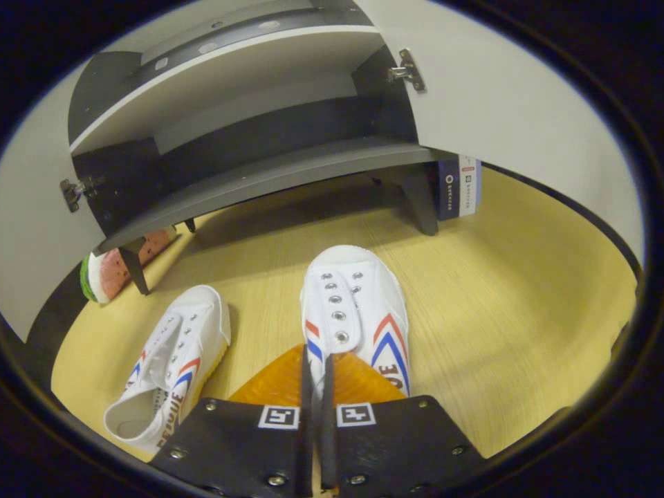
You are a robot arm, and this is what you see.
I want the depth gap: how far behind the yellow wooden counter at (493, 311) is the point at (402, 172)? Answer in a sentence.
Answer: My estimate is 81 millimetres.
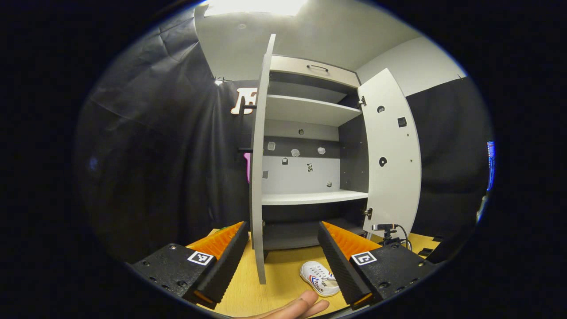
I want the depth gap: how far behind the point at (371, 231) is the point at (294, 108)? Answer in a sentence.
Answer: My estimate is 196 millimetres.
